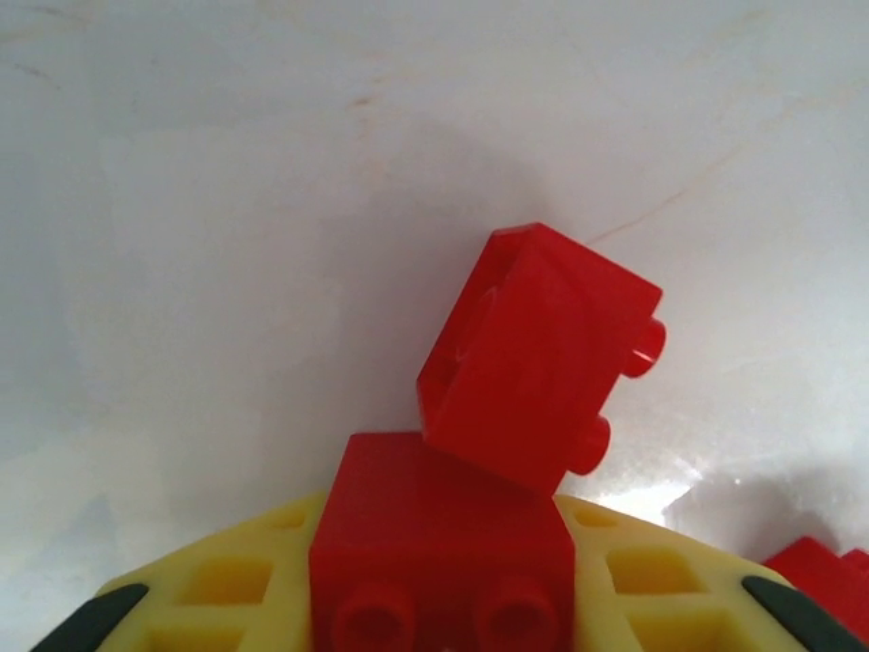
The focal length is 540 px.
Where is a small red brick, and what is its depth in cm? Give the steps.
Position in the image: (441, 544)
Endpoints: (312, 542), (572, 542)
Apparent size = 572 − 312 = 260 px
True size ≈ 3.0 cm
Depth = focal length × true size / apparent size = 540 × 3.0 / 260 = 6.2 cm
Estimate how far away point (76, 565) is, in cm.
10.0
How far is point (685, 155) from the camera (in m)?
0.10
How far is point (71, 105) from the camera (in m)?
0.09
